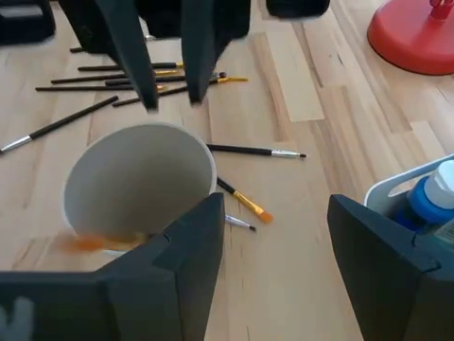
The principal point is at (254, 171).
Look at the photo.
The camera defines the axes x forward, y right, z up. What's the position of the red desk lamp relative to it in cm? -> (40.3, 22.9, 18.3)
In the camera frame (x forward, y right, z up), what are the coordinates of the white cup if the origin is placed at the point where the gripper's fingertips meet? Use cm. -> (10.9, -8.9, 1.2)
